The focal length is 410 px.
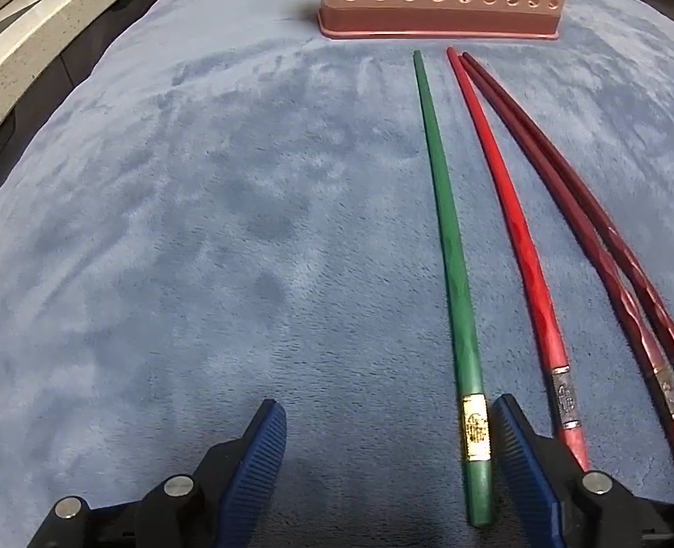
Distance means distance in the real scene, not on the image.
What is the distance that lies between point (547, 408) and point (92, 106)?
0.985 feet

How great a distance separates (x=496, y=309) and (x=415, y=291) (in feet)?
0.093

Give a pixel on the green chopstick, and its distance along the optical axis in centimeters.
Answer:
[449, 277], 13.6 centimeters

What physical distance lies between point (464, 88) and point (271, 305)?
0.153 metres

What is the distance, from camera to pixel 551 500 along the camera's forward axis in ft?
0.209

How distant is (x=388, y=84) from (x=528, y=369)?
15.9 centimetres

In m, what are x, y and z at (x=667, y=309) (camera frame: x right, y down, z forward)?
(0.130, 0.013, 0.123)

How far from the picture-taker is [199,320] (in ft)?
0.443

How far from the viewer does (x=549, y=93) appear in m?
0.199

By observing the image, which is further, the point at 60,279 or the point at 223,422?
the point at 60,279

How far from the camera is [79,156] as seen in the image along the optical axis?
0.184 metres

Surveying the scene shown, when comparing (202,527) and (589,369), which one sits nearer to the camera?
(202,527)

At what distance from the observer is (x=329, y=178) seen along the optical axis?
0.164 m

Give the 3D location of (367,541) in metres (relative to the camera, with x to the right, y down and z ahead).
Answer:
(0.007, 0.073, 0.096)

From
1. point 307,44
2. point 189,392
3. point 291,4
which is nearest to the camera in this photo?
point 189,392

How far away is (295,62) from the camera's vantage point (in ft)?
0.718

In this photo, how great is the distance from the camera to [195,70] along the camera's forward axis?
8.92 inches

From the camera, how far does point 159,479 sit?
108 millimetres
